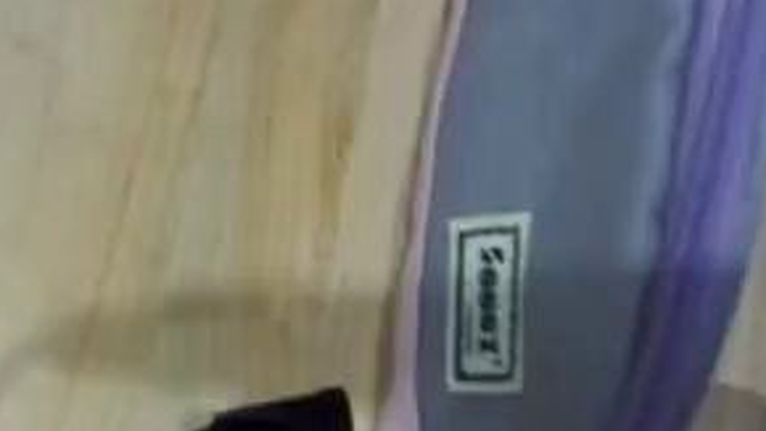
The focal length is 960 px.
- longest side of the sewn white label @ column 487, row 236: 4.0 centimeters
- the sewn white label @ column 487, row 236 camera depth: 21.8 centimeters
